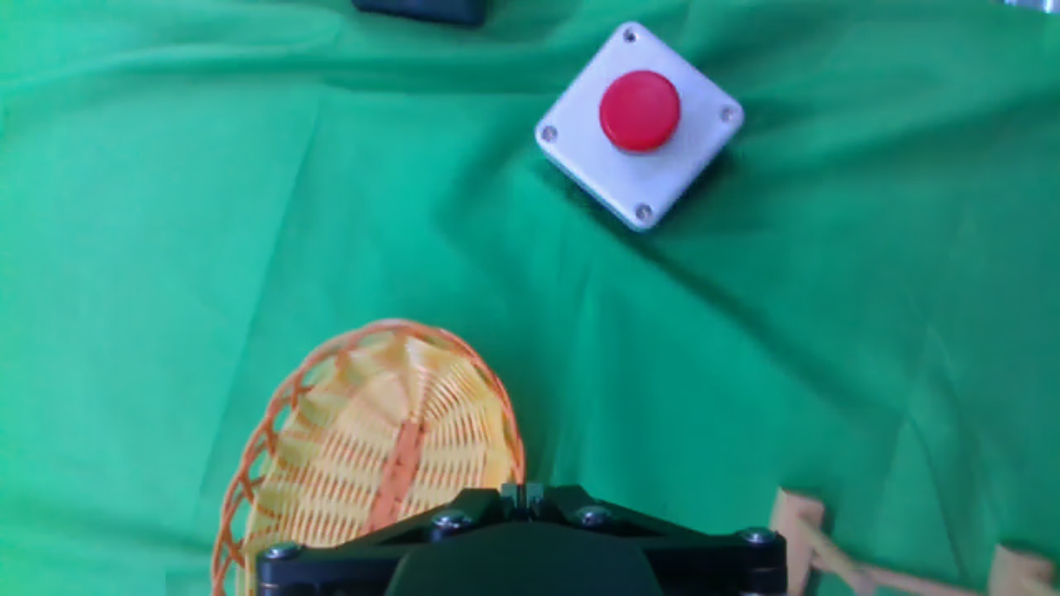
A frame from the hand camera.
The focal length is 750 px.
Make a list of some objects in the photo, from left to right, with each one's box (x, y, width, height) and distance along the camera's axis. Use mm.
- wicker basket: [212, 320, 313, 276], 410 mm
- wooden rack: [770, 490, 290, 106], 386 mm

